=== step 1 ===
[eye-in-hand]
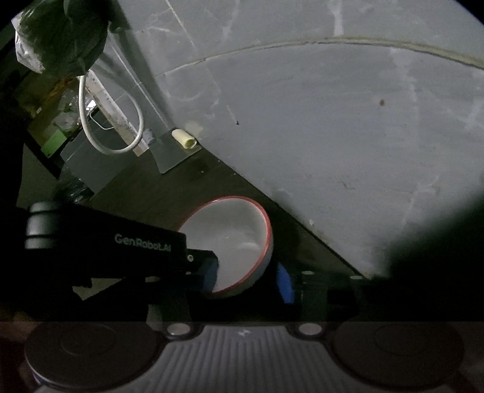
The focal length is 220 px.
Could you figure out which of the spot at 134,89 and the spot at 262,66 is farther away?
The spot at 134,89 is further away.
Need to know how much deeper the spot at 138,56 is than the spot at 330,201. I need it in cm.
Around 15.3 cm deeper.
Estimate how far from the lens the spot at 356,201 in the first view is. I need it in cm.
I'd estimate 9.5 cm.
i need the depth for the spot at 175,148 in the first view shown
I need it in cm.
Estimated at 38.2 cm.
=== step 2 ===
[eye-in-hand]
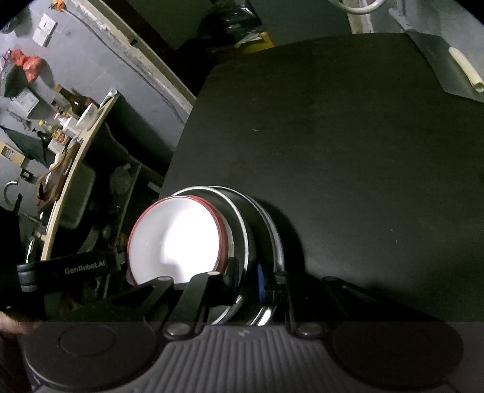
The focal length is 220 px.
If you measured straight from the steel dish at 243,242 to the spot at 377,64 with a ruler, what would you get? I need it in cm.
Looks like 31.2 cm.
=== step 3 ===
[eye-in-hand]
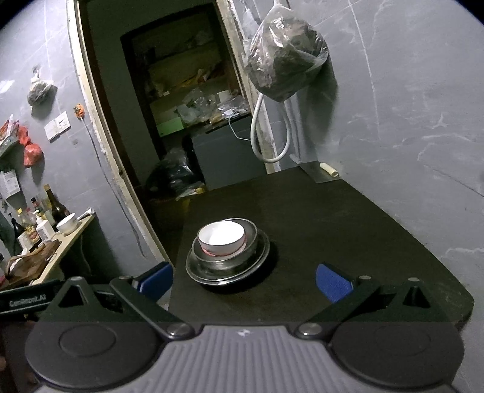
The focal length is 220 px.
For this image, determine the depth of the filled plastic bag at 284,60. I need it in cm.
The filled plastic bag at 284,60 sits about 45.2 cm away.
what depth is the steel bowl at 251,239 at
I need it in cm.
It's roughly 40.1 cm from the lens.
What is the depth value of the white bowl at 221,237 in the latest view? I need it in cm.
The white bowl at 221,237 in the latest view sits about 40.0 cm away.
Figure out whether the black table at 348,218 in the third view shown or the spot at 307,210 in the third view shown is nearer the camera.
The black table at 348,218 in the third view shown is nearer the lens.
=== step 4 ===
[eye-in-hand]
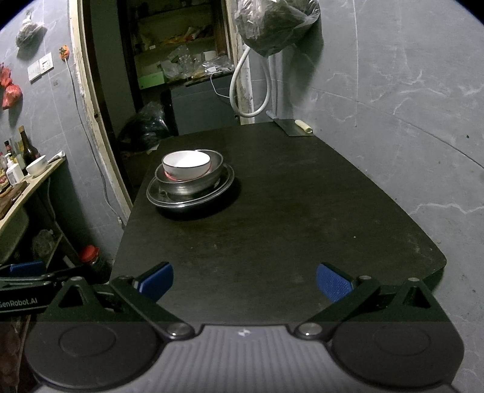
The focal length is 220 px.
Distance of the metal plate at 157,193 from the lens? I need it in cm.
The camera is 39.0 cm from the metal plate at 157,193.
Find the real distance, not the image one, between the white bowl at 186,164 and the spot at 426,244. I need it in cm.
Estimated: 42.1 cm.
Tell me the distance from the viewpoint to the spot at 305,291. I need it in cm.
24.0 cm.
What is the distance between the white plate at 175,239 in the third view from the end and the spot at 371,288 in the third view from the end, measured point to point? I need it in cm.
About 16.3 cm.
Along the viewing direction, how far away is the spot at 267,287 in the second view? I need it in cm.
That's 10.2 cm.
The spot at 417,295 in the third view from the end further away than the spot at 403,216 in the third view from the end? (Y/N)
N
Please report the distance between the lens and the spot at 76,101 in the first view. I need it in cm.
127.5 cm.
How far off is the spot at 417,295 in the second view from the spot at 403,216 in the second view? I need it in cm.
They're about 7.1 cm apart.
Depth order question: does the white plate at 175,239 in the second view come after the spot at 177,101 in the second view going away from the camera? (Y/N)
N
